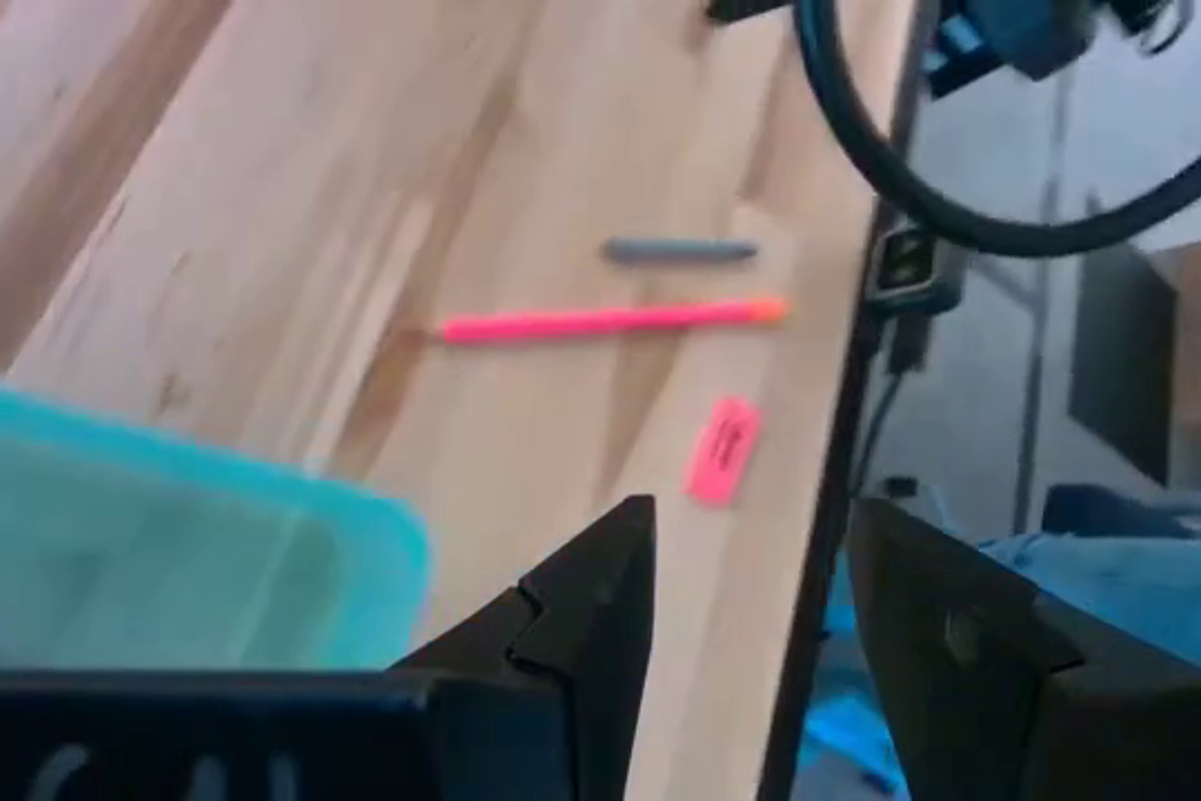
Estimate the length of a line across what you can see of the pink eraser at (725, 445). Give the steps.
True size ~ 5.3 cm
Edges: (704, 502), (742, 402)
Size in pixels = sqrt((742 - 704)**2 + (502 - 402)**2) = 107 px
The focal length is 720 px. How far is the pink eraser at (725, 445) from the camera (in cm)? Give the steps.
Distance from the camera = focal length * true size / size in pixels = 720 * 5.3 / 107 = 35.7 cm
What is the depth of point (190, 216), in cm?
23.7
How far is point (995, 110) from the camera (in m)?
2.117
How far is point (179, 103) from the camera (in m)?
0.239
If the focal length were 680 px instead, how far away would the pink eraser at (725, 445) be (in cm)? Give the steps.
Distance from the camera = focal length * true size / size in pixels = 680 * 5.3 / 107 = 33.7 cm
